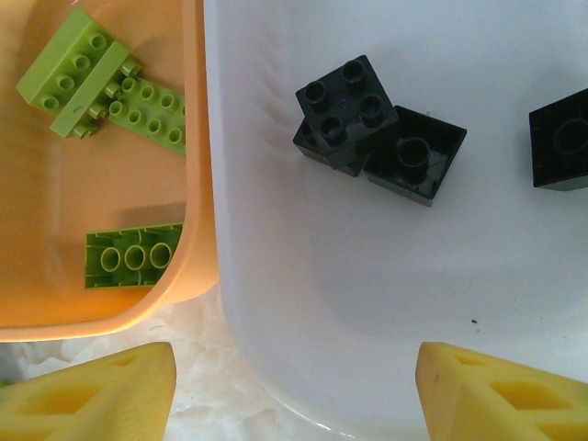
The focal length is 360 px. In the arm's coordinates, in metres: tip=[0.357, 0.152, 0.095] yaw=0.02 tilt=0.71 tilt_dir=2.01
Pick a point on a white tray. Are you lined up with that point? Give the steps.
White tray: pixel (344, 273)
Going straight down, the gripper lands at: (352, 330)
Gap right in the picture ≈ -0.003 m
Gap up in the picture ≈ 0.026 m
Picture right, in the arm's axes = (cos(yaw), sin(yaw)) = (cos(0.02), sin(0.02)) = (1.000, 0.020)
Picture up, in the arm's axes = (-sin(yaw), cos(yaw)) = (-0.020, 1.000)
Move = gap right × picture right + gap up × picture up = -0.003 × (1.000, 0.020) + 0.026 × (-0.020, 1.000) = (-0.004, 0.026) m
Goal = tip + move = (0.357, 0.152) + (-0.004, 0.026) = (0.353, 0.178) m
Length of the move = √((-0.004)² + 0.026²) = 0.026 m
Lined up (within 0.02 m)? 0.026 ≥ 0.02, so no
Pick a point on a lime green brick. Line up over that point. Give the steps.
Lime green brick: pixel (88, 105)
Going straight down, the gripper lands at: (352, 330)
Gap right in the picture ≈ -0.143 m
Gap up in the picture ≈ 0.125 m
Picture right, in the arm's axes = (cos(yaw), sin(yaw)) = (cos(0.02), sin(0.02)) = (1.000, 0.020)
Picture up, in the arm's axes = (-sin(yaw), cos(yaw)) = (-0.020, 1.000)
Move = gap right × picture right + gap up × picture up = -0.143 × (1.000, 0.020) + 0.125 × (-0.020, 1.000) = (-0.145, 0.122) m
Goal = tip + move = (0.357, 0.152) + (-0.145, 0.122) = (0.212, 0.274) m
Length of the move = √((-0.145)² + 0.122²) = 0.189 m
Lined up already (within 0.02 m)? 0.189 ≥ 0.02, so no
